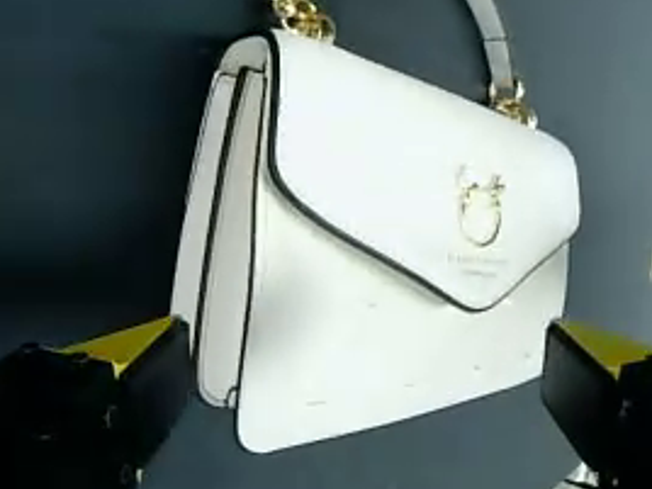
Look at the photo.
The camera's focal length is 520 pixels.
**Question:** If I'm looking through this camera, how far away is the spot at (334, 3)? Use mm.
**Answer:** About 212 mm.

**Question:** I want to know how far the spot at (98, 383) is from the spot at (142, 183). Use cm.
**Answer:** About 11.8 cm.

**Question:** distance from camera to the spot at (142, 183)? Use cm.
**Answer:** About 17.9 cm.

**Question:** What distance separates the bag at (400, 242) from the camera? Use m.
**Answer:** About 0.180 m.

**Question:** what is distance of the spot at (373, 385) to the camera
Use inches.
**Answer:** About 7.4 in.

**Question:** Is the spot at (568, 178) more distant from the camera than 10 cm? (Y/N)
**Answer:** Y.

